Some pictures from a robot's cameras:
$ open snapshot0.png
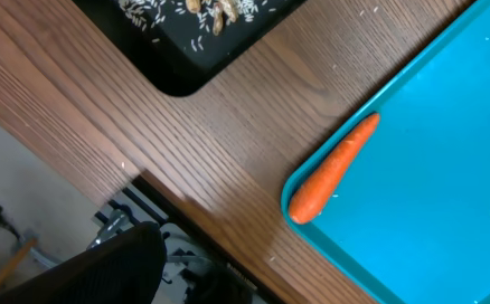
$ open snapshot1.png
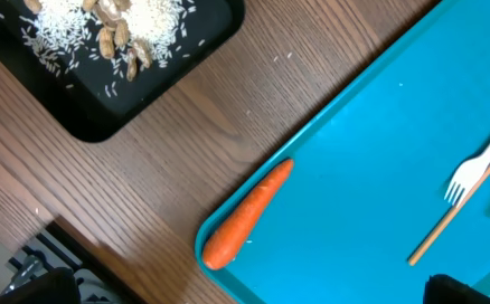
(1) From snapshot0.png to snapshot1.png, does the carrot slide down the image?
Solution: Yes.
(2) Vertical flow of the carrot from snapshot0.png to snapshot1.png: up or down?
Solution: Down.
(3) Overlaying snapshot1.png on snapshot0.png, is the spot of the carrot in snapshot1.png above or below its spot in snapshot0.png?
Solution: Below.
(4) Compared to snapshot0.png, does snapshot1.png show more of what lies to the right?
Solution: Yes.
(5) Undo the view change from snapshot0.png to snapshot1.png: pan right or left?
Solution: Left.
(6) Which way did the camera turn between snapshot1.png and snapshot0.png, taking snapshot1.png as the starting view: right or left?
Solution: Left.
